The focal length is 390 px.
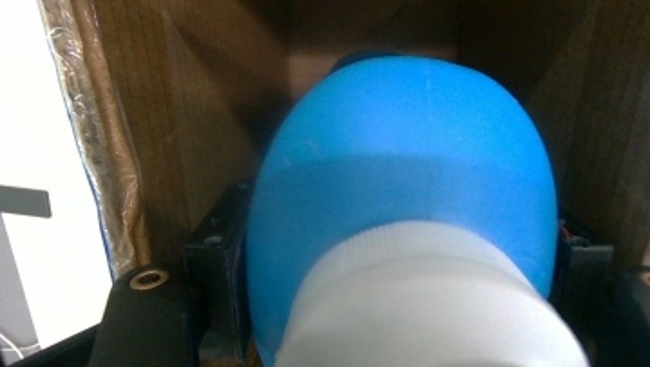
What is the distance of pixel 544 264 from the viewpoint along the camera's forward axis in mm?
73

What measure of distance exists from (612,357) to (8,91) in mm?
345

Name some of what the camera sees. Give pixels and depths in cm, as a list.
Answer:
- blue bottle [402, 185]: 6.6 cm

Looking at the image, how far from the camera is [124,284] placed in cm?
6.9

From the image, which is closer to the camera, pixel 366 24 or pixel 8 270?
pixel 366 24

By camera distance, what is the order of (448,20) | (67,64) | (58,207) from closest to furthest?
(67,64) < (448,20) < (58,207)

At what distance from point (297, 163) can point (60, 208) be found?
0.307m

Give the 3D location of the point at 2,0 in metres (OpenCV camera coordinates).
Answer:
(-0.197, -0.112, 0.245)

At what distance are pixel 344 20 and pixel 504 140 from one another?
178 mm

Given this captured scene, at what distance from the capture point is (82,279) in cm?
33.4

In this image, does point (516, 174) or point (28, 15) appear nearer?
point (516, 174)

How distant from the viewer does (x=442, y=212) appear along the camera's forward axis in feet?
0.218

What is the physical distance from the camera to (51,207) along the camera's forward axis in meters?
0.306

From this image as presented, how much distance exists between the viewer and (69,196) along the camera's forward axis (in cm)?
30.2

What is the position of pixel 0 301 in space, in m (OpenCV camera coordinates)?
(-1.081, 0.393, 1.349)

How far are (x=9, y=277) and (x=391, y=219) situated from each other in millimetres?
1650

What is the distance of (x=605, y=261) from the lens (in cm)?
7.1

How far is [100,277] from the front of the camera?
33.3 cm
